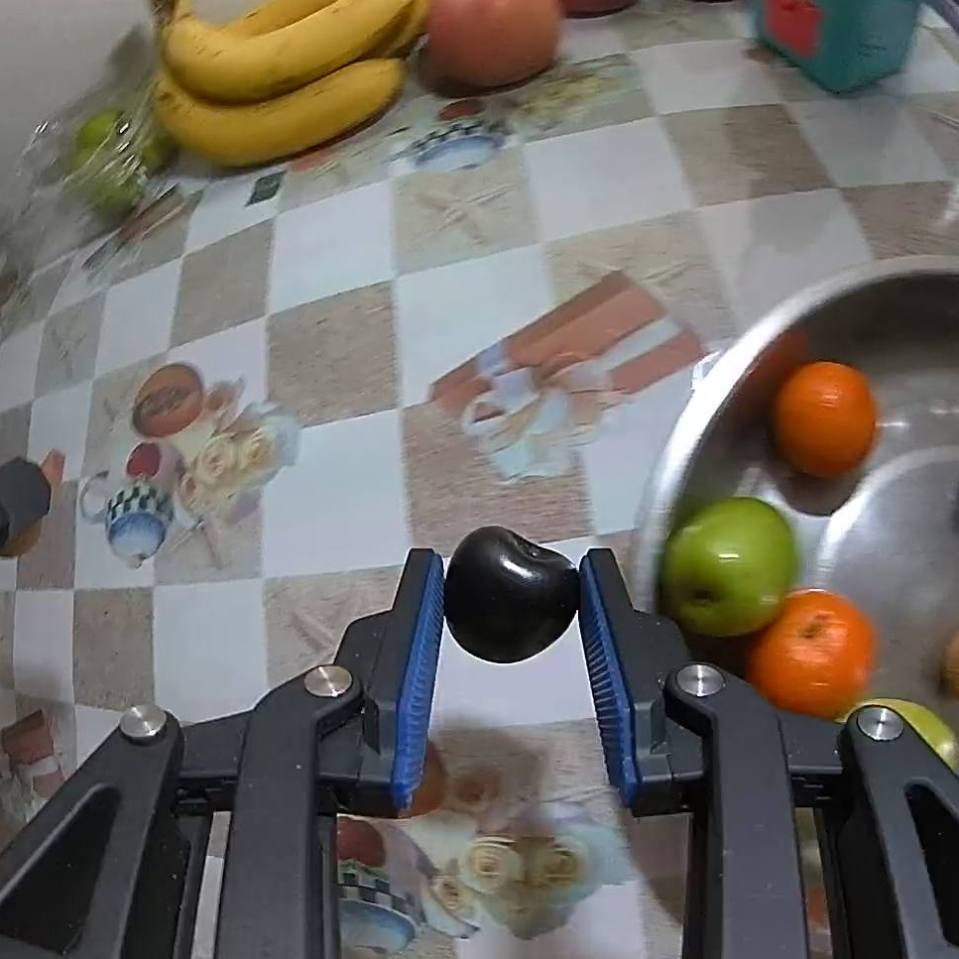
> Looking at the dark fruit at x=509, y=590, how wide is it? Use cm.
2.6 cm.
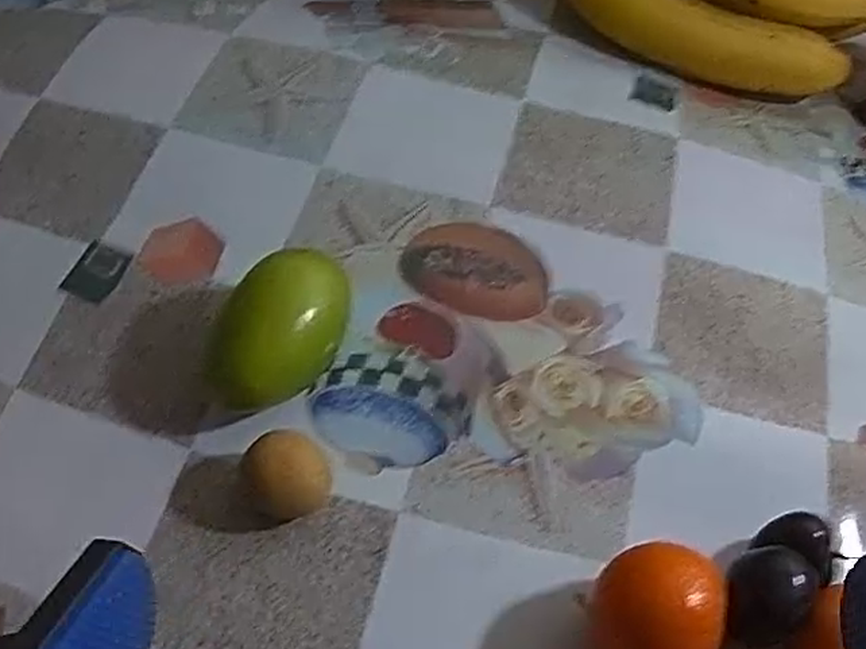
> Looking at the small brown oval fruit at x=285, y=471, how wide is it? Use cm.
2.3 cm.
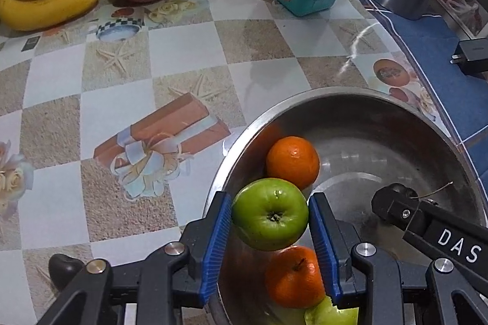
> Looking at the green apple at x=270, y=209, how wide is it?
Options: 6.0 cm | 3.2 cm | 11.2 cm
3.2 cm
